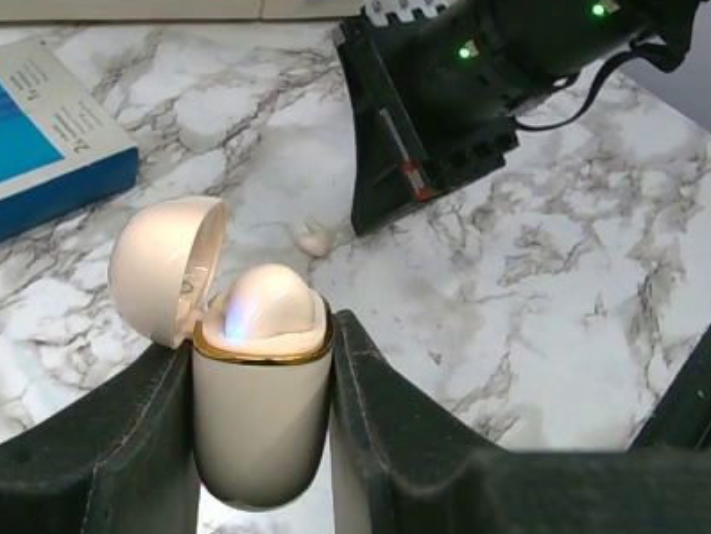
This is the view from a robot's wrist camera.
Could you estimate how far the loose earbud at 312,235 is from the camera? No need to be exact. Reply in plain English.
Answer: 428 mm.
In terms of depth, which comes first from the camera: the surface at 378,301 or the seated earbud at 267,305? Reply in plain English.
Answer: the seated earbud at 267,305
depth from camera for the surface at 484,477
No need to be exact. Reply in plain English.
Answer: 35 mm or so.
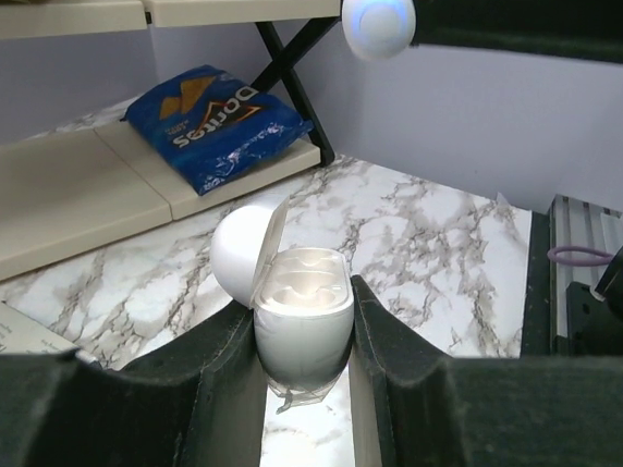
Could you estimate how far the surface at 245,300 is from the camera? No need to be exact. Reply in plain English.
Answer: 101 mm.
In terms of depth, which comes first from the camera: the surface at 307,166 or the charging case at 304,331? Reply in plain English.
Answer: the charging case at 304,331
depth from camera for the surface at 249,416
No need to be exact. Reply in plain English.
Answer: 104 mm or so.
